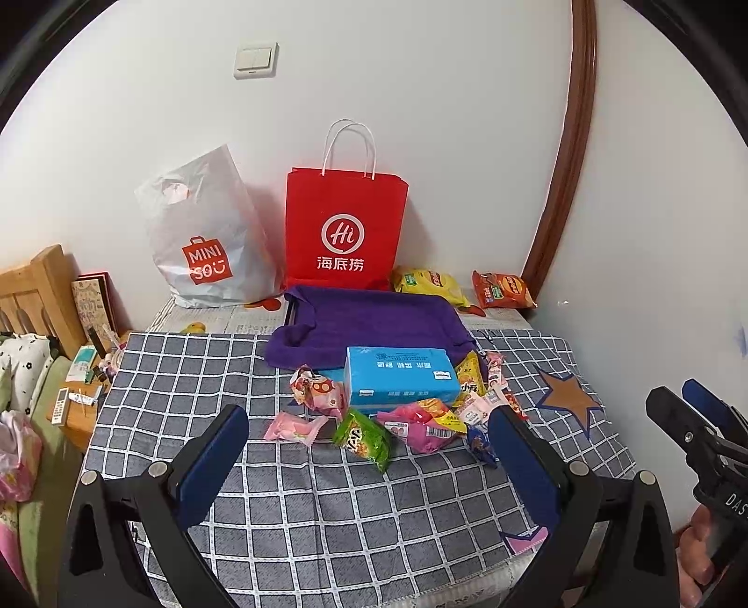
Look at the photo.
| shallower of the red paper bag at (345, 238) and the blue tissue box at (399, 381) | The blue tissue box |
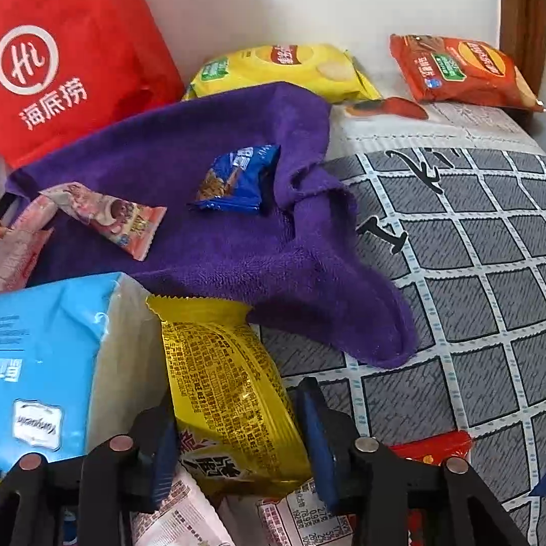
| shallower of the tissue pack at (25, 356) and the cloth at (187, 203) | The tissue pack |
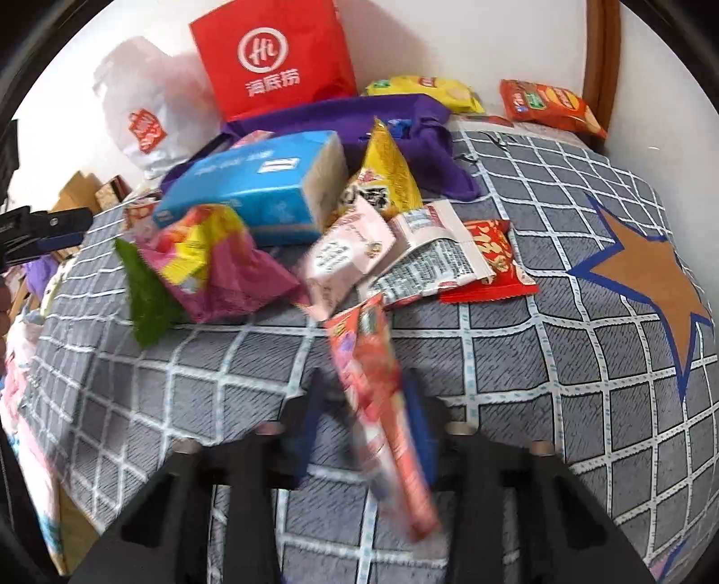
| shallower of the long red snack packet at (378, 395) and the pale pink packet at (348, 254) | The long red snack packet |
